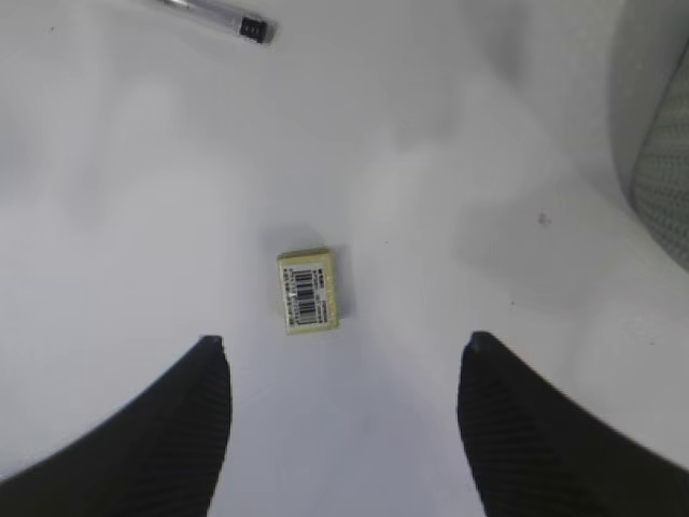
Which of the surface at (374,477) and the surface at (118,33) is the camera farther from?

the surface at (374,477)

